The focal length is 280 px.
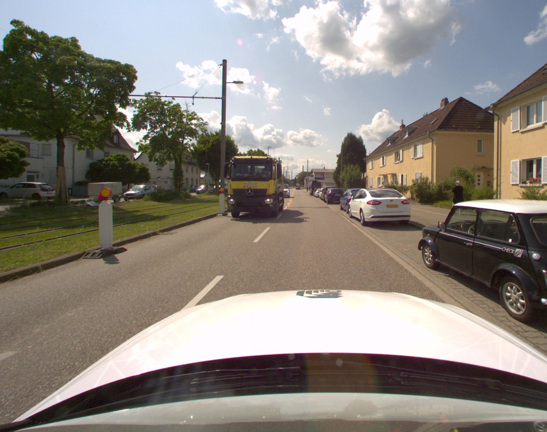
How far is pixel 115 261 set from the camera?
264 inches

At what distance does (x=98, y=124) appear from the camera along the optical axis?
2256cm

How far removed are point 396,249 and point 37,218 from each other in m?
16.7

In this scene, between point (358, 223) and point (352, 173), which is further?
point (352, 173)

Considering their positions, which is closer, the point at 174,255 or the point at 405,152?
the point at 174,255

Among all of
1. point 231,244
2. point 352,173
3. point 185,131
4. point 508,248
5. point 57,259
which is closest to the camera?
point 508,248

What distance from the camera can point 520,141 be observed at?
12.8 meters

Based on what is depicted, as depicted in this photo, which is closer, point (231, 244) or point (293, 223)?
point (231, 244)

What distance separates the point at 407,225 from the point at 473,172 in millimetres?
12136

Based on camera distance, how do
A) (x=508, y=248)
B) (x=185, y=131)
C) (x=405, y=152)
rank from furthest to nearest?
(x=185, y=131) > (x=405, y=152) > (x=508, y=248)

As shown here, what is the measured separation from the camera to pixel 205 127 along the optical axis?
35.2 meters

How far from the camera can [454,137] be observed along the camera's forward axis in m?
21.4

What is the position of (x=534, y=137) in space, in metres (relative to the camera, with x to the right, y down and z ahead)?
(13.19, -3.84, 11.84)

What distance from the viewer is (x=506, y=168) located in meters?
14.0

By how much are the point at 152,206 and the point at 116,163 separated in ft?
55.7

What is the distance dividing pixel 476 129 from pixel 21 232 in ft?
94.3

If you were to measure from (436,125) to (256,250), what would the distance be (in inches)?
900

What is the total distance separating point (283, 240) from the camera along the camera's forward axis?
8.16 m

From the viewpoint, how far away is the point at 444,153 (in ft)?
70.9

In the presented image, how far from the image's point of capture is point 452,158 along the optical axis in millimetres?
21608

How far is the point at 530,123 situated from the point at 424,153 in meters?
11.5

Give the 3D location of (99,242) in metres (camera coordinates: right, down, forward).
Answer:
(-4.61, 0.65, 8.44)

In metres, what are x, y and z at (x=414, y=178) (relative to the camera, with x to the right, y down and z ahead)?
(14.45, -3.72, 26.16)
